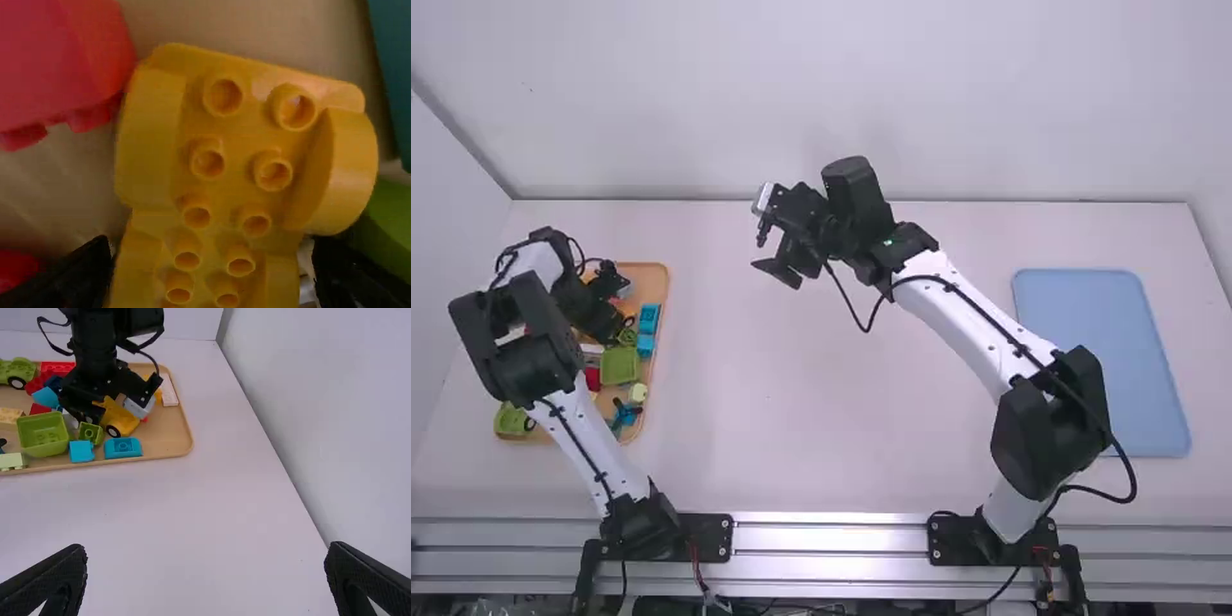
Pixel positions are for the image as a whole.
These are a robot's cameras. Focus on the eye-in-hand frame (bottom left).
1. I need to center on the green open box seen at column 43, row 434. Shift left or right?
left
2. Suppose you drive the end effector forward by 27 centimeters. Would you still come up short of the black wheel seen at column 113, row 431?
yes
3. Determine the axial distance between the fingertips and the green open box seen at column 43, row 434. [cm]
approximately 31.7 centimeters
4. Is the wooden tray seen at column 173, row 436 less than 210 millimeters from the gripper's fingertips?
no
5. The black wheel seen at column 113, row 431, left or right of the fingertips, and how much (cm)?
left 16.8 centimeters
